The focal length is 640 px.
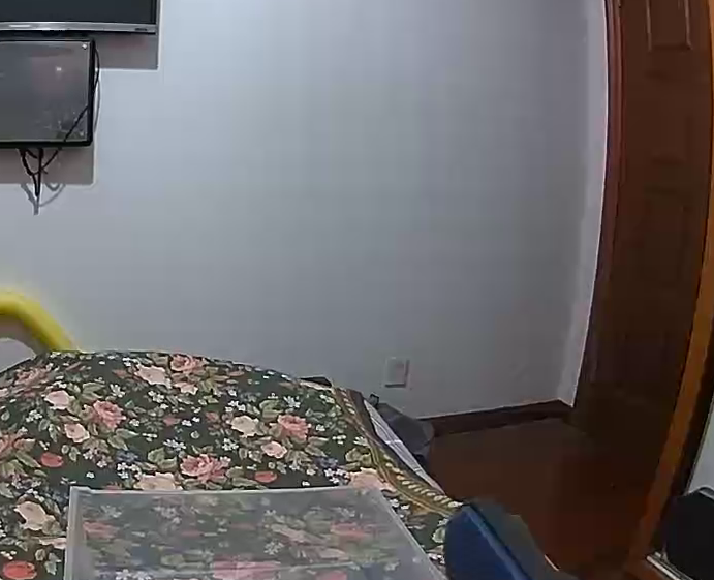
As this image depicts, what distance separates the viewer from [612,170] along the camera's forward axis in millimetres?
2313

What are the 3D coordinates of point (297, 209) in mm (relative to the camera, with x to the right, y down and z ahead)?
(-175, -240, 1884)

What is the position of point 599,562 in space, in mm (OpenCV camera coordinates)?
(718, 721, 1569)

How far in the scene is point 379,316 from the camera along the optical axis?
210.4 cm

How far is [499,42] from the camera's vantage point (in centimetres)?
213.0

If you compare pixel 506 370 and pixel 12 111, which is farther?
pixel 506 370

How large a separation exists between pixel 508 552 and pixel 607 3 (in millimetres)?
2634

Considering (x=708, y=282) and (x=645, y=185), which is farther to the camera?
(x=645, y=185)

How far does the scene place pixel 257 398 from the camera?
94.3cm

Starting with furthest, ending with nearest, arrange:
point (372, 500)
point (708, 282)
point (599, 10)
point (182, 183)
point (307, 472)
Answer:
1. point (599, 10)
2. point (182, 183)
3. point (708, 282)
4. point (307, 472)
5. point (372, 500)

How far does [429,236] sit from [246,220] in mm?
645

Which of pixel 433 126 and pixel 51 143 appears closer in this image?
pixel 51 143

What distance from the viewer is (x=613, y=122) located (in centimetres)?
228.9

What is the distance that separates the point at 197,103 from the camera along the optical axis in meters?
1.683

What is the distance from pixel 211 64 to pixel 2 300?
2.883 feet

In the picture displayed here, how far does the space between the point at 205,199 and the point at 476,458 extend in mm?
1281

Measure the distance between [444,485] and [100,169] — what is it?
139.8 centimetres

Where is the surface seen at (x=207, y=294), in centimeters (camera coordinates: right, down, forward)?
(-43.3, 1.1, 180.7)

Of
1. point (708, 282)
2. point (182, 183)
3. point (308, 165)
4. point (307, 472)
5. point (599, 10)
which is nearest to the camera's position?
point (307, 472)

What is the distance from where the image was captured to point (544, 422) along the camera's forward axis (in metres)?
2.532

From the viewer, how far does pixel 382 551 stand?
48.7cm

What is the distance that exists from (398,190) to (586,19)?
1.182 meters

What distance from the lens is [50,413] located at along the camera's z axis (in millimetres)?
729
